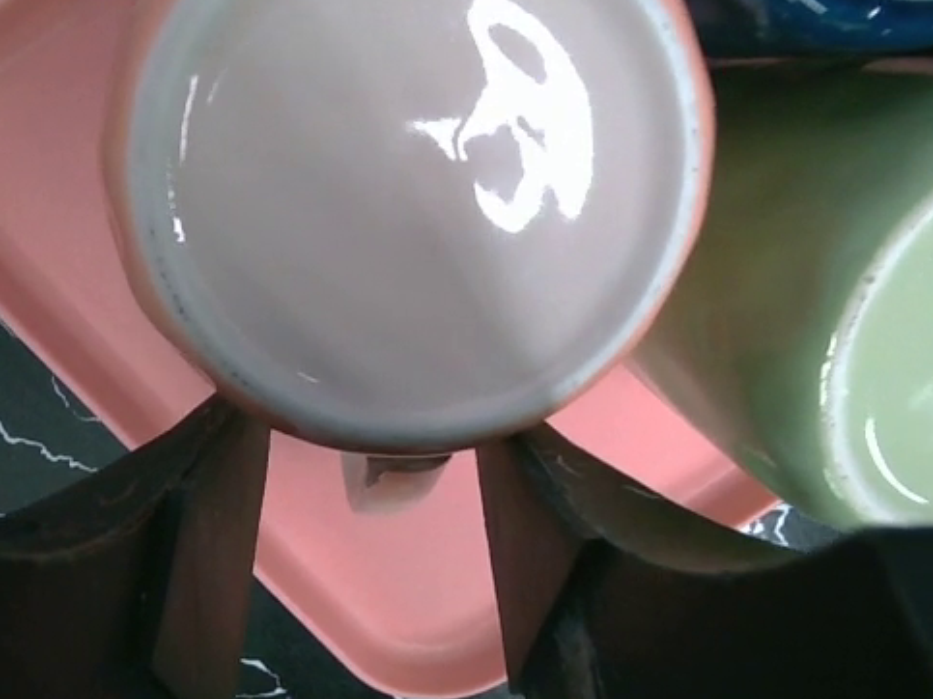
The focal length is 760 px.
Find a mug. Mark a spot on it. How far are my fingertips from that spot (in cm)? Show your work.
Where the fingertips would meet: pixel (375, 396), depth: about 14.9 cm
Mug: pixel (821, 338), depth: about 11.2 cm
Forward = object depth - fingertip depth = 11.2 - 14.9 = -3.7 cm
Right of the fingertips: about 6.7 cm
Down from the fingertips: about -1.3 cm
Straight-line distance = sqrt(forward^2 + right^2 + down^2) = sqrt((-3.7)^2 + 6.7^2 + (-1.3)^2) = 7.8 cm
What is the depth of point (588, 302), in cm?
9.8
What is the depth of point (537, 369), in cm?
10.0
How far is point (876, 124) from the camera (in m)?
0.112
